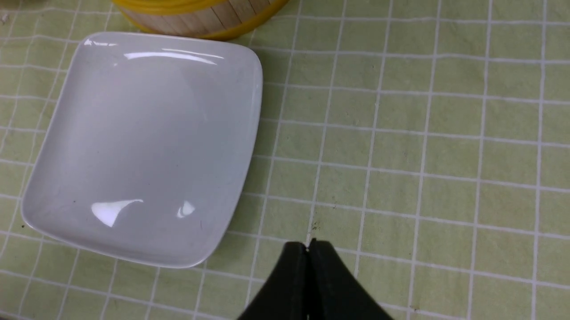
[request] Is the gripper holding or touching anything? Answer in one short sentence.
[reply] The gripper doesn't appear to be holding anything.
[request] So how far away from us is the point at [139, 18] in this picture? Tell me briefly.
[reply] 42.9 cm, roughly.
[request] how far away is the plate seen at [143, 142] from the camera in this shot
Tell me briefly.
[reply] 42.9 cm.
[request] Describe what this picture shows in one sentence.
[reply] An empty white square plate with rounded corners sits on a green cloth with a white grid pattern, with part of a round yellow and wooden-looking object at the top and a dark gripper tip at the bottom.
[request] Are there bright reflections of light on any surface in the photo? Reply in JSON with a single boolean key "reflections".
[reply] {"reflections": true}
